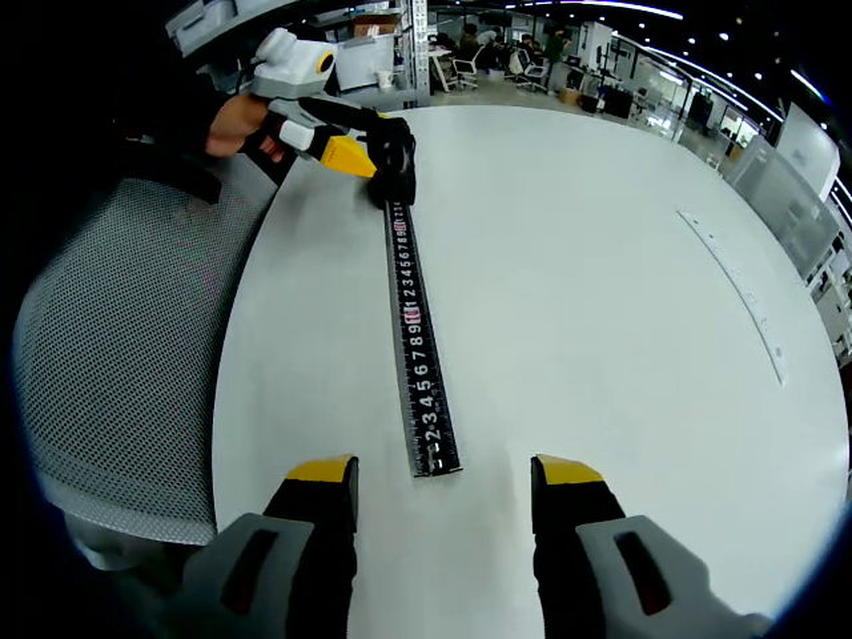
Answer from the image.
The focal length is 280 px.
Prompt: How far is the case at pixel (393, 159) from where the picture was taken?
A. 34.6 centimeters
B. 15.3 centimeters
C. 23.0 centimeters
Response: C

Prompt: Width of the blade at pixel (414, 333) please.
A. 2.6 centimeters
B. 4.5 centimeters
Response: A

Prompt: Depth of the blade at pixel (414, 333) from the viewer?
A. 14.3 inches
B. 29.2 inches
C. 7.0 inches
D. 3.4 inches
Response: C

